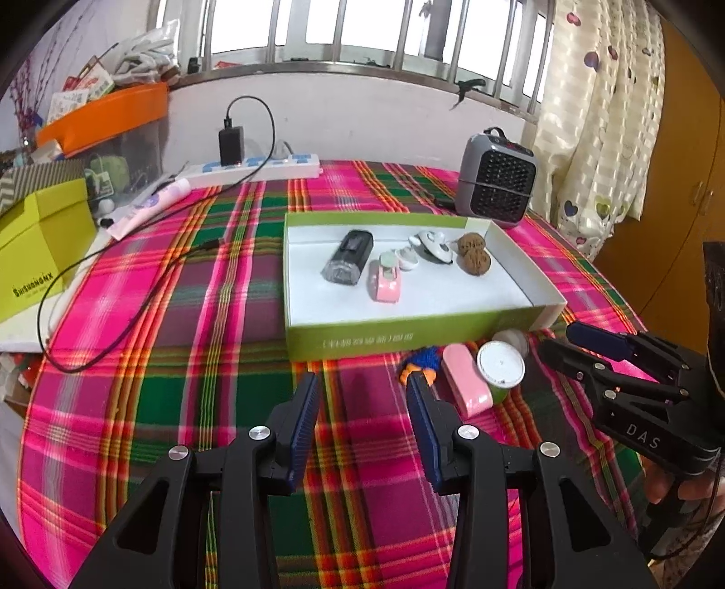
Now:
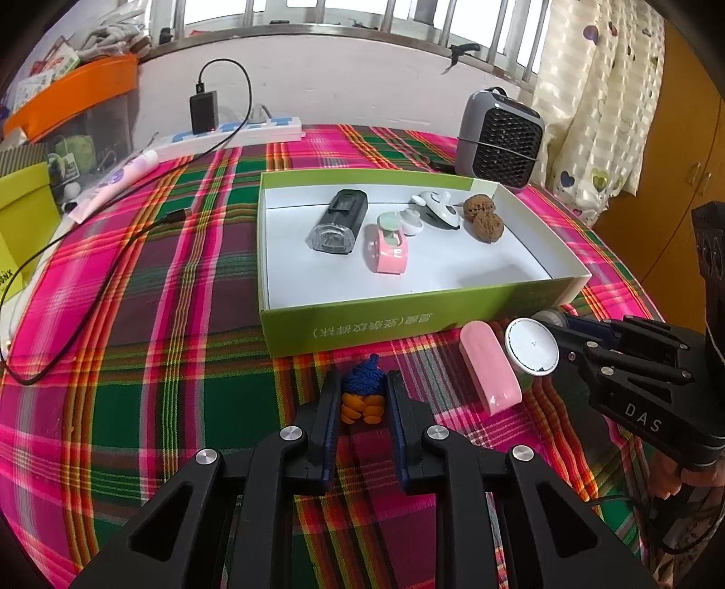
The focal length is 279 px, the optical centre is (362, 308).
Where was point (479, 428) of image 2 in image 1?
hidden
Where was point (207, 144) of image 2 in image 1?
[235, 177]
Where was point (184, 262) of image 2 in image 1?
[220, 284]
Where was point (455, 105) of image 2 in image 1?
[463, 140]
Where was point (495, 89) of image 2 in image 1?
[494, 130]
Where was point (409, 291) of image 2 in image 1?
[402, 316]
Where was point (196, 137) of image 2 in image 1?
[224, 170]
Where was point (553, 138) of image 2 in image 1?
[557, 169]
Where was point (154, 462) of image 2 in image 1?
[191, 437]
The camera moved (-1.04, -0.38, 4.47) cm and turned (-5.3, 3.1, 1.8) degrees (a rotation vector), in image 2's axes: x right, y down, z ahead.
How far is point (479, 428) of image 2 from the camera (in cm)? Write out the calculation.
Same point in image 1: hidden, so can't triangulate
Depth by eye ≈ 12.2 cm
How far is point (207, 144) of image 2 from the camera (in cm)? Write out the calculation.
Same point in image 1: (235, 177)
Lens distortion: too large to triangulate
Depth by eye ≈ 30.6 cm
